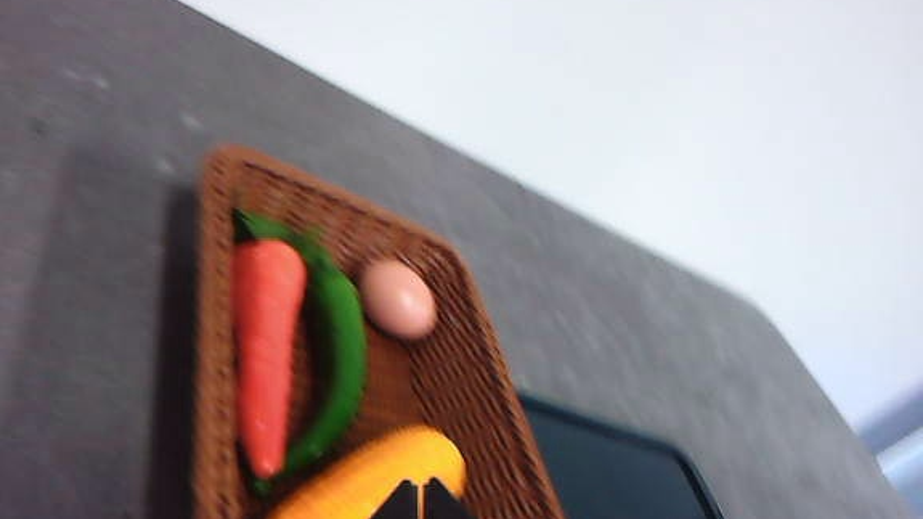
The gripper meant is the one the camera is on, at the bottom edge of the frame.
Report the horizontal and vertical correction that brings the gripper in line with the corn. Round it.
=> left: 3 cm and down: 11 cm
Tell me whether the pale pinkish egg is left or right of the end effector.
=> left
Give the lateral move that would center the gripper on the green pepper. Round it.
=> left: 5 cm
How much further along its pointing direction must the tool tip go to reach the level of the corn? Round it.
=> 16 cm
Quick check: fingertips to the pale pinkish egg, along the approach axis, how far? Round it.
=> 34 cm
